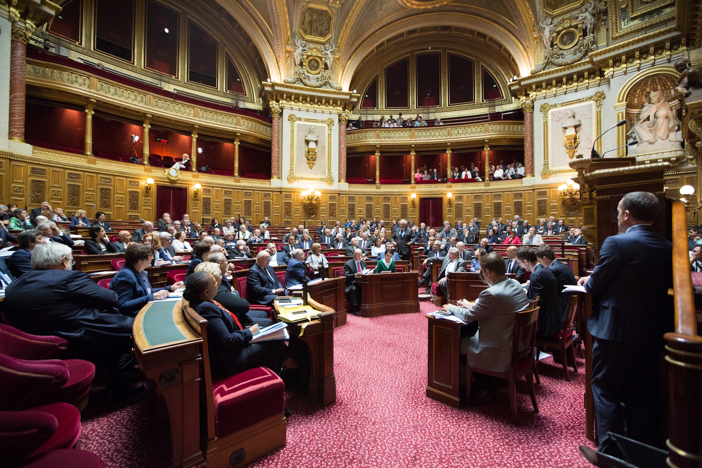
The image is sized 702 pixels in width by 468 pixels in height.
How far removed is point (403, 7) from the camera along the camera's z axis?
1583 centimetres

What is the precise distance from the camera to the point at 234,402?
2104mm

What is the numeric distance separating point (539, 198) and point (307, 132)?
10.8 metres

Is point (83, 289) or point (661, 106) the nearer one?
point (83, 289)

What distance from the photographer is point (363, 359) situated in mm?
4016

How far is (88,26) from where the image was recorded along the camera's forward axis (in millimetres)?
12875

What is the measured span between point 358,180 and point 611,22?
11.6 metres

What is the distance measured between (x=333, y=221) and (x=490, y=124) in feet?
29.6

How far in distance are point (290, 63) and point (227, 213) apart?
7727mm

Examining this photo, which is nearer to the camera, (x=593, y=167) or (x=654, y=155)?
(x=593, y=167)

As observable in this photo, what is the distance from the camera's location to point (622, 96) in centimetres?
1187

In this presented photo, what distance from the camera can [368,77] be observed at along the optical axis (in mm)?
18625

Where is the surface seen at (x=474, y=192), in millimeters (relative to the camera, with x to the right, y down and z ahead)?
(6069, -2030, 15891)

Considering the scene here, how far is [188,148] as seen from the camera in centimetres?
1565

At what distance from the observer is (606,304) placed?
6.40 feet

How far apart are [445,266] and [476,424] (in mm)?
4374

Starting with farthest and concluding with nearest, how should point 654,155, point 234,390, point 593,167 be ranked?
point 654,155 > point 593,167 > point 234,390

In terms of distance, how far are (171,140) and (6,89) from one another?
6.17m

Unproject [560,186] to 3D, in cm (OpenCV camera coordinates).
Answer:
(846, -193, 1305)

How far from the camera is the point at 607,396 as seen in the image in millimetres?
1969

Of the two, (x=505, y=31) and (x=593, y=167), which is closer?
(x=593, y=167)

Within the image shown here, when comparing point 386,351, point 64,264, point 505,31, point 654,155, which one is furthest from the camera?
point 505,31

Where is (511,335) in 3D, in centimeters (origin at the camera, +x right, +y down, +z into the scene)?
(130, 83, 263)
